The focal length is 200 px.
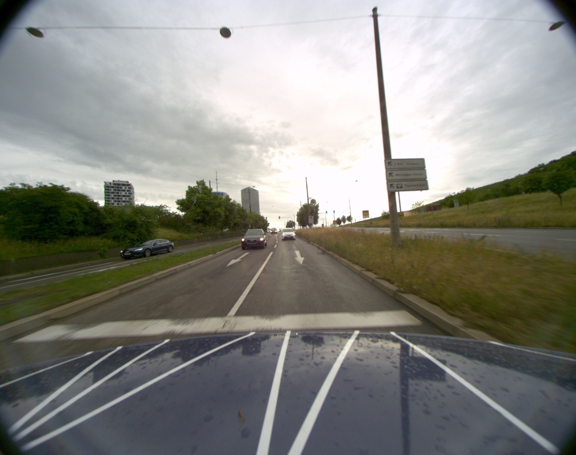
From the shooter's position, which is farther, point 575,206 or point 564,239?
point 575,206

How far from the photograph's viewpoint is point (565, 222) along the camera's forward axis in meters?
16.0

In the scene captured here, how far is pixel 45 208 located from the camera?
12946 mm

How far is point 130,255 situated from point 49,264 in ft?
12.6

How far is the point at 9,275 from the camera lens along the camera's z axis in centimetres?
1044

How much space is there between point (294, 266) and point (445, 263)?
17.3 ft

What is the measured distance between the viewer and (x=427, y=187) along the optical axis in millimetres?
9251

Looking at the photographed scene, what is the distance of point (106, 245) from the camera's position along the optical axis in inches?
650

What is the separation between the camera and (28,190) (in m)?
13.6

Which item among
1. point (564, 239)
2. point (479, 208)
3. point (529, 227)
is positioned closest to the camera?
point (564, 239)

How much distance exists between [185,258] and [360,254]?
344 inches

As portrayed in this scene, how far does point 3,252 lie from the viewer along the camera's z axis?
11.3m

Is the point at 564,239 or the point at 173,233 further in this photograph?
the point at 173,233

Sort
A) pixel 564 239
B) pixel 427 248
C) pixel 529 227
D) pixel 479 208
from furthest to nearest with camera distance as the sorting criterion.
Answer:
pixel 479 208 > pixel 529 227 > pixel 564 239 > pixel 427 248

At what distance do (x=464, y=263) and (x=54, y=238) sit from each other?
903 inches

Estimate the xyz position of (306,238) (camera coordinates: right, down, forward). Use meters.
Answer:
(2.04, 1.01, 24.24)

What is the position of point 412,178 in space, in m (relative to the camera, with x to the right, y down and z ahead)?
(5.65, -2.35, 9.24)

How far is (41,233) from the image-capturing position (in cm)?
1343

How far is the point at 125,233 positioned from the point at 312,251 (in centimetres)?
1713

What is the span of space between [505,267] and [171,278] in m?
9.96

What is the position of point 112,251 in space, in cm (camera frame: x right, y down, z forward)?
(-1442, 174, 1655)

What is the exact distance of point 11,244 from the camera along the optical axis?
488 inches

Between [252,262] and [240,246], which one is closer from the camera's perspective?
[252,262]
